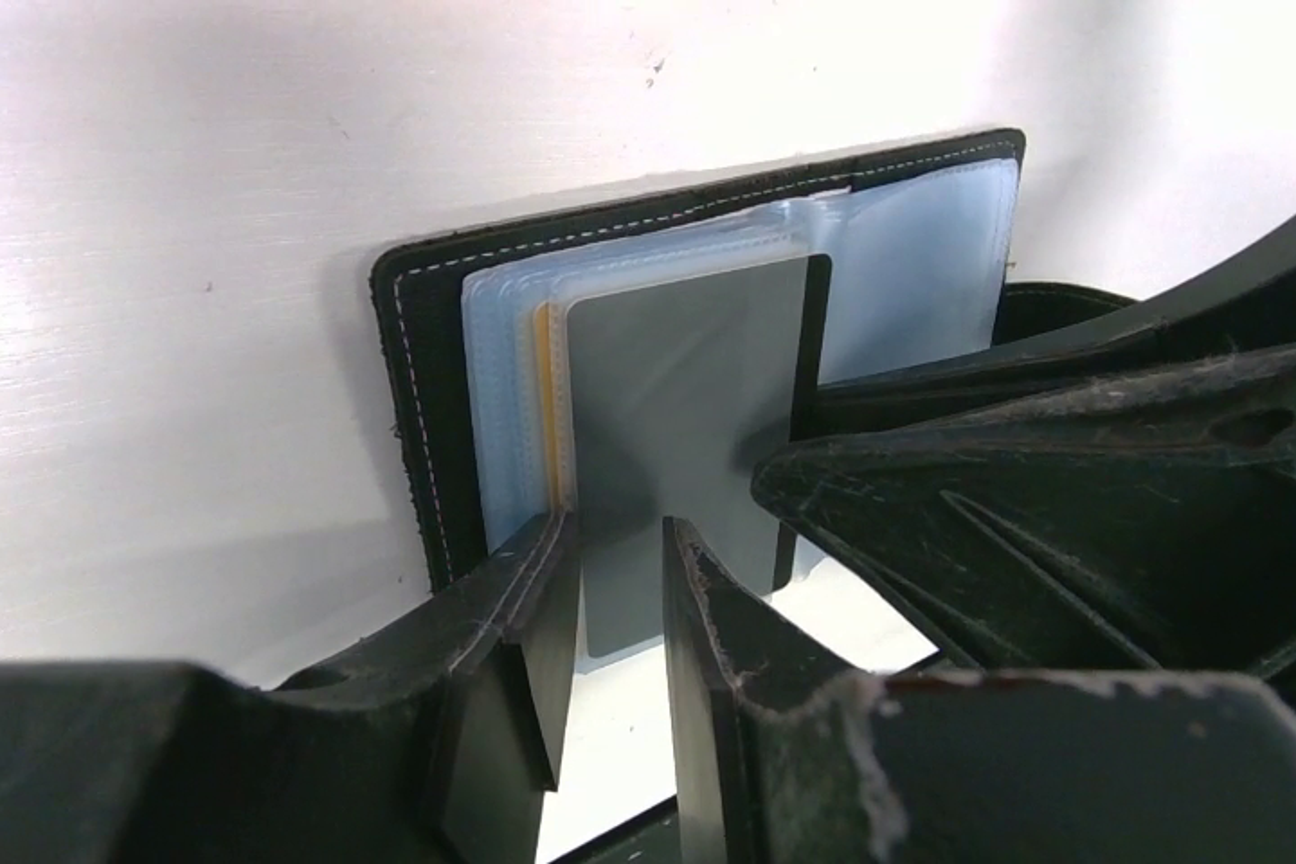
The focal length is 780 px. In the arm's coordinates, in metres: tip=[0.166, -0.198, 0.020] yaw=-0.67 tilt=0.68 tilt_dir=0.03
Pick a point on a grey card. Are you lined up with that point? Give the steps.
Grey card: at (684, 355)
Going straight down, the gripper lands at: (599, 513)
Gap right in the image ~ 0.018 m
Gap up in the image ~ 0.030 m
Image right, in the arm's axes = (cos(yaw), sin(yaw)) = (cos(-0.67), sin(-0.67)) = (0.784, -0.621)
Image up, in the arm's axes = (-sin(yaw), cos(yaw)) = (0.621, 0.784)
Move = gap right * image right + gap up * image up = 0.018 * (0.784, -0.621) + 0.030 * (0.621, 0.784) = (0.033, 0.012) m
Target = tip + move = (0.166, -0.198) + (0.033, 0.012) = (0.199, -0.186) m
Distance to move = sqrt(0.033**2 + 0.012**2) = 0.035 m
Lined up (within 0.02 m)? 0.035 >= 0.02, so no
